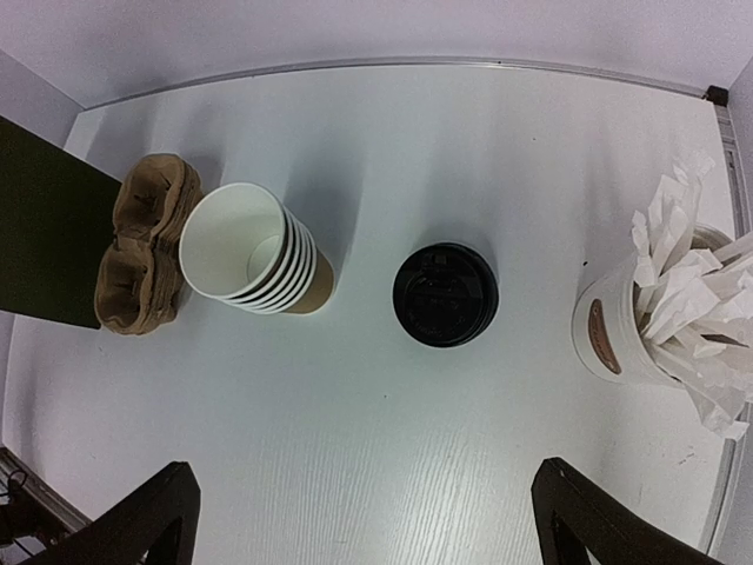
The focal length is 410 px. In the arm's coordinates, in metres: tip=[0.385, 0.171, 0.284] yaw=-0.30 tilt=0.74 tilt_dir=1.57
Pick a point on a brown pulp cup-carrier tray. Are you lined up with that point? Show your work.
Brown pulp cup-carrier tray: at (144, 245)
Where the gripper would land, going straight down: (446, 408)
Offset right in the picture: about -0.315 m
Offset up in the picture: about 0.172 m
Picture right, in the arm's axes = (cos(yaw), sin(yaw)) = (cos(-0.30), sin(-0.30)) = (0.955, -0.296)
Picture up, in the arm's axes = (-sin(yaw), cos(yaw)) = (0.296, 0.955)
Move = offset right * picture right + offset up * picture up = -0.315 * (0.955, -0.296) + 0.172 * (0.296, 0.955) = (-0.250, 0.257) m
Goal = tip + move = (0.385, 0.171) + (-0.250, 0.257) = (0.135, 0.428) m
Distance to move = sqrt((-0.250)^2 + 0.257^2) = 0.359 m
Lined up (within 0.02 m)? 0.359 >= 0.02, so no
